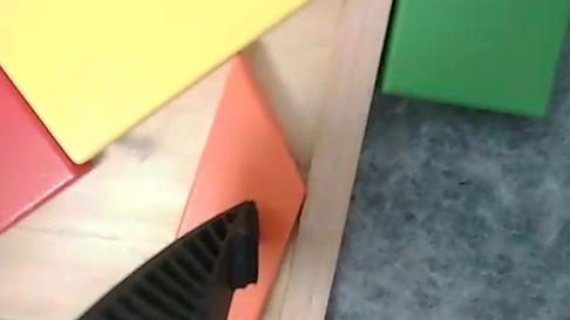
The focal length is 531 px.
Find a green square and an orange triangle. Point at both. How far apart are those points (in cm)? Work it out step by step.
Green square: pixel (481, 19), depth ≈ 11.3 cm
Orange triangle: pixel (252, 164), depth ≈ 13.5 cm
Gap in the image plane ≈ 5.9 cm
Depth gap = 13.5 - 11.3 = 2.2 cm
Distance = √(gap in the image plane² + depth gap²) = √(5.9² + 2.2²) = 6.3 cm
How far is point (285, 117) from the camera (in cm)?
13.3
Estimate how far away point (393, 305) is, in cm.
13.4
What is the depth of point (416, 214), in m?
0.130
